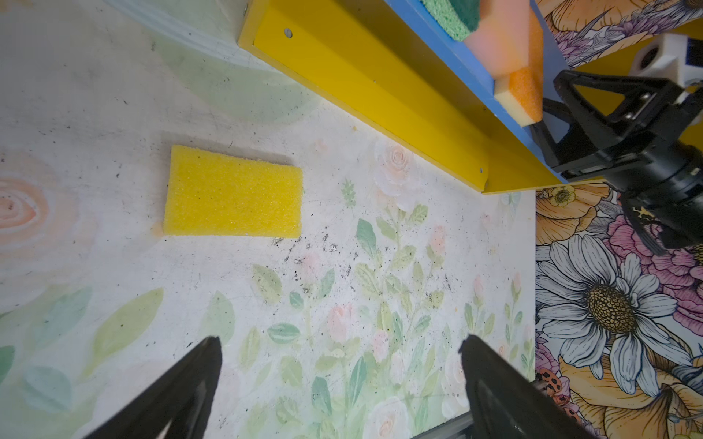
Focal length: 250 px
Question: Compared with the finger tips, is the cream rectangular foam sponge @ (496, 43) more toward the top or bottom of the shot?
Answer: top

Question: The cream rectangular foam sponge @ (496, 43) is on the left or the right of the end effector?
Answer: right

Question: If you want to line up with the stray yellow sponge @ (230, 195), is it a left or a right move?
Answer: left

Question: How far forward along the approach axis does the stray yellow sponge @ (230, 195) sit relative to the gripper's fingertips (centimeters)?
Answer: about 14.2 centimeters

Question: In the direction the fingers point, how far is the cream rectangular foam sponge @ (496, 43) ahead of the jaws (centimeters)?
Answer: about 19.3 centimeters

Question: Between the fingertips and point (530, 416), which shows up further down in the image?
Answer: point (530, 416)

